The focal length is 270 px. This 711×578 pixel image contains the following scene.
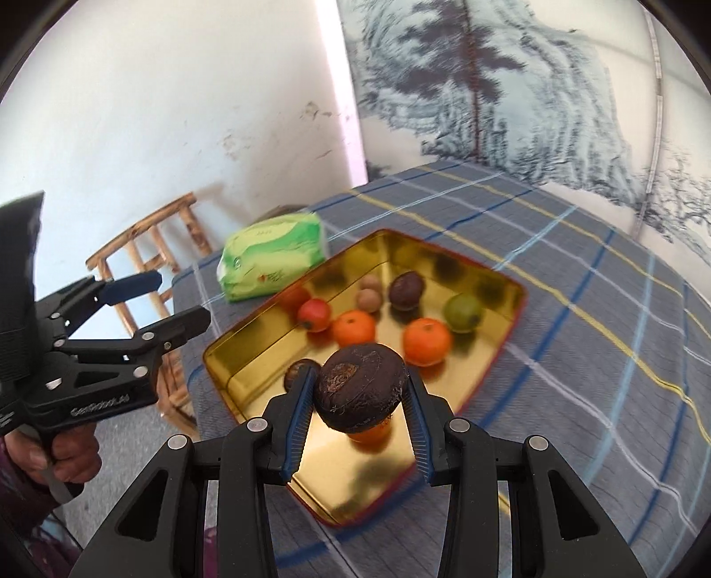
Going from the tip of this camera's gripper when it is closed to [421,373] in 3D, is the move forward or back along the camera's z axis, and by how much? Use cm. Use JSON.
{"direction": "forward", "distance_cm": 9.0}

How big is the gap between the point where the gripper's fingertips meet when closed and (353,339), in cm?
10.2

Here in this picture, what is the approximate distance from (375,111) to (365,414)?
1.023 metres

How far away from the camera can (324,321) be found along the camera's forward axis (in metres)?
0.259

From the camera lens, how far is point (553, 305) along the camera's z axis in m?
0.249

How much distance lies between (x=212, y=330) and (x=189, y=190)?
0.755 m

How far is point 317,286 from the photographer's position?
0.281 m

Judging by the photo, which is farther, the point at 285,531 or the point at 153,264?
the point at 153,264

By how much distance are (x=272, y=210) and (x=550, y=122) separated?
96.7 centimetres

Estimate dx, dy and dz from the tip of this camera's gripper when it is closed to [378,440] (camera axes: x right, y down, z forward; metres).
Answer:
(0.015, 0.067, 0.054)

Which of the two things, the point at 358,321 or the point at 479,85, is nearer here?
the point at 358,321

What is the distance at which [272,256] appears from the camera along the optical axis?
30.2cm

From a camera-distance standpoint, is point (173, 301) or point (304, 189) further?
point (304, 189)

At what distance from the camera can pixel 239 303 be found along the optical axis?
1.027ft

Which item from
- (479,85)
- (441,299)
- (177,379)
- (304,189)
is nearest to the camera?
(441,299)

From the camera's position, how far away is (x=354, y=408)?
0.097 metres

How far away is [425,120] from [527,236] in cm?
58.7

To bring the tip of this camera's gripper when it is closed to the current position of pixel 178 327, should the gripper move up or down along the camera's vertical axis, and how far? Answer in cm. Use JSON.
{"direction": "up", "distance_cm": 2.1}

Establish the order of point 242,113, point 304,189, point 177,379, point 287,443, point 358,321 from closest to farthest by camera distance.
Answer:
point 287,443 → point 358,321 → point 177,379 → point 242,113 → point 304,189

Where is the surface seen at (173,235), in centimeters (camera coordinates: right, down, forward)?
(-64.9, -23.2, 79.0)

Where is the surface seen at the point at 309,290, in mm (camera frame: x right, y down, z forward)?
(-47, -11, 274)

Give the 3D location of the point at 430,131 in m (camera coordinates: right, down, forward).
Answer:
(0.232, -0.532, 0.720)

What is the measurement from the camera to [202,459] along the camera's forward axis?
64 mm

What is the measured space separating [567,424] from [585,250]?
302 mm

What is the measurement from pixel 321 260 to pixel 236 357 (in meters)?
0.146

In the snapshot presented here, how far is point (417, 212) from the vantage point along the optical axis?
0.419m

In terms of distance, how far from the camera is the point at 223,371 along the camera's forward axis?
0.225 metres
